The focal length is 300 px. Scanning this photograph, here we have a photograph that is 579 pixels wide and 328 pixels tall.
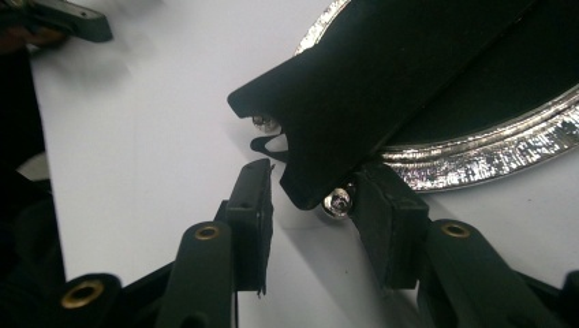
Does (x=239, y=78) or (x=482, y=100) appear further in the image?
(x=239, y=78)

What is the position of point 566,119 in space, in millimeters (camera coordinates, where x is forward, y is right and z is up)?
(94, 89, 14)

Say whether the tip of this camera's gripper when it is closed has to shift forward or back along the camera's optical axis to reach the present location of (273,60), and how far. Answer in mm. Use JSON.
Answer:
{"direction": "forward", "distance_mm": 51}

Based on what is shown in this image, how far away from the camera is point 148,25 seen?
0.770 ft

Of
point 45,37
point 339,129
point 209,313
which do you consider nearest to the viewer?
point 209,313

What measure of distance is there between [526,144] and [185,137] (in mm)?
151

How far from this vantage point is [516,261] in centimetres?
8.8

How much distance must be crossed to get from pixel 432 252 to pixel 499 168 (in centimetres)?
5.5

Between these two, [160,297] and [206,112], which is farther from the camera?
[206,112]

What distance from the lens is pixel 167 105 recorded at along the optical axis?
18.1 cm

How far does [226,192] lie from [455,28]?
11.8 centimetres

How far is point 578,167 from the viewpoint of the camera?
93 mm

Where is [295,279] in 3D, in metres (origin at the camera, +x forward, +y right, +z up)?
(0.108, 0.003, -0.042)

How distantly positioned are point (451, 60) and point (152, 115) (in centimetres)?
16.2

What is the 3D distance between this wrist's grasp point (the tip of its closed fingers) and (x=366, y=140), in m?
0.029

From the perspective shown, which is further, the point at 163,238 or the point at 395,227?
the point at 163,238

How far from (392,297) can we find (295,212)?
4.6 cm

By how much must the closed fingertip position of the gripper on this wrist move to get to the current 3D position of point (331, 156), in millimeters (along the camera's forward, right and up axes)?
(-16, 5, 11)

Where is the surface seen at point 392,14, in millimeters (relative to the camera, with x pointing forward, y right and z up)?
(133, 47, 68)

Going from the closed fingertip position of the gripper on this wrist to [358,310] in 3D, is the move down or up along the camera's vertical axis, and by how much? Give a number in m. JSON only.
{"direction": "down", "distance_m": 0.040}

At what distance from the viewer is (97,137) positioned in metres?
0.194

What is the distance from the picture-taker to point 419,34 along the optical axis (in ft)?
0.403

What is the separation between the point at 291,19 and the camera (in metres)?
0.173

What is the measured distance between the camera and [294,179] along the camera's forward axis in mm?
97

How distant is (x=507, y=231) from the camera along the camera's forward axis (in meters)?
0.092

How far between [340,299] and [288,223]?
34mm

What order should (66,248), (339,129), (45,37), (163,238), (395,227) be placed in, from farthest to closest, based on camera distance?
(45,37) > (66,248) > (163,238) > (339,129) > (395,227)
